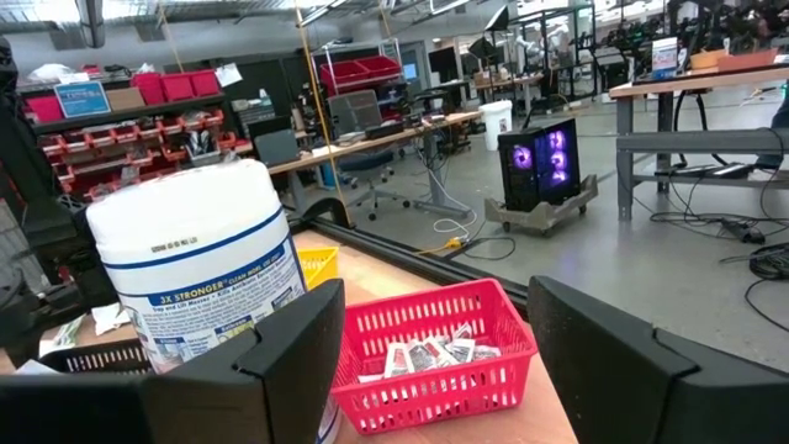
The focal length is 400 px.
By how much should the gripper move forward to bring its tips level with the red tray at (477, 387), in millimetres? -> About 126 mm along the axis.
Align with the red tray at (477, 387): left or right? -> Looks like right.
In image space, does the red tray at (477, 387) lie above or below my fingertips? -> The red tray at (477, 387) appears below the fingertips in the frame.
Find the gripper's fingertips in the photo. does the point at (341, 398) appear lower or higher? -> In the photo, the point at (341, 398) appears lower than the gripper's fingertips.
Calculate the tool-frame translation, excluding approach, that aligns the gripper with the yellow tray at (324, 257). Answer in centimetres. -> It's 10.5 cm left and 17.3 cm down in the gripper's frame.
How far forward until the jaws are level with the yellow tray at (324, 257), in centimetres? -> 38.8 cm ahead.
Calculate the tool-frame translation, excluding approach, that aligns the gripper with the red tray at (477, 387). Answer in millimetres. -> The in-plane displacement from the gripper axis to the red tray at (477, 387) amounts to 48 mm right and 151 mm down.
